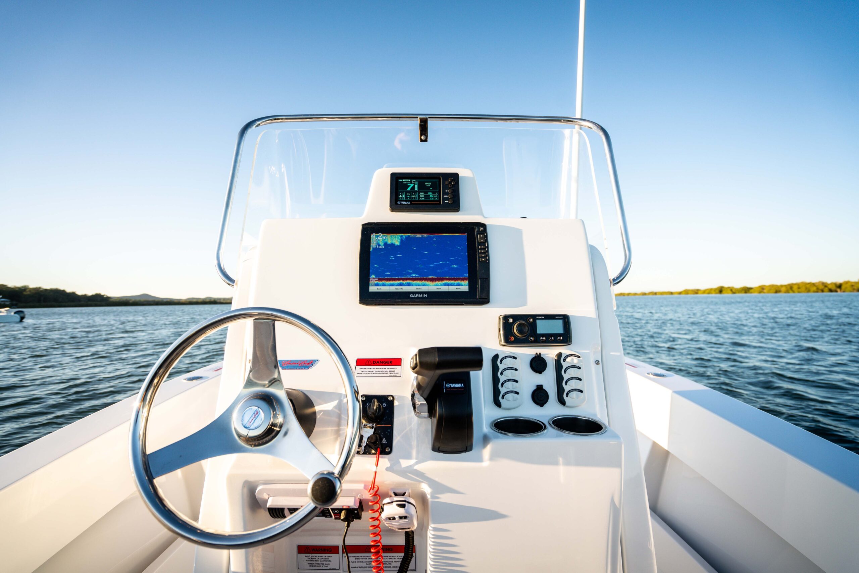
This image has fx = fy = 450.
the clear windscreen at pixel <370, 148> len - 41.5 inches.
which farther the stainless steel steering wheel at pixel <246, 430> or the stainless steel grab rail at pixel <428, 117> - The stainless steel grab rail.
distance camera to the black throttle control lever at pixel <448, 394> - 33.6 inches.
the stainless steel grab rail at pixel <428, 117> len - 40.5 inches.
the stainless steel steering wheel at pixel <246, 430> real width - 15.2 inches.
